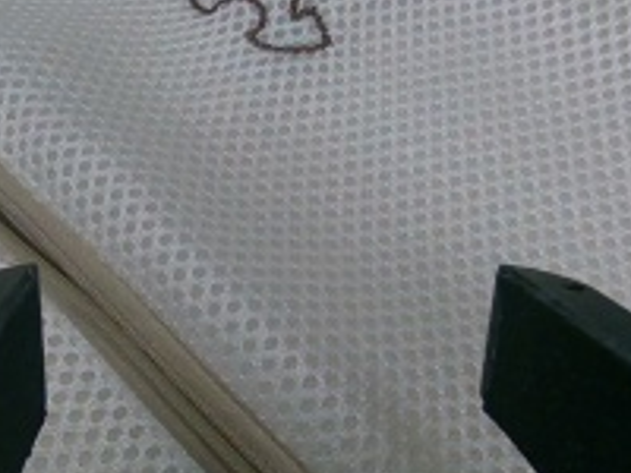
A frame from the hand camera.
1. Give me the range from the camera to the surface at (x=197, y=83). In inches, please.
About 6.6in.
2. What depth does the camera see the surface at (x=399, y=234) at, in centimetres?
Approximately 15.3cm.
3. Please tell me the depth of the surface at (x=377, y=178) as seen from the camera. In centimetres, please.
That's 15.9cm.
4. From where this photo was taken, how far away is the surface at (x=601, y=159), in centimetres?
16.5cm or so.
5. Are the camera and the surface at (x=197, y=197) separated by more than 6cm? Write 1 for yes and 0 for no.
1
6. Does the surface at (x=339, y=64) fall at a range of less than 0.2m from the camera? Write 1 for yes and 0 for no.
1
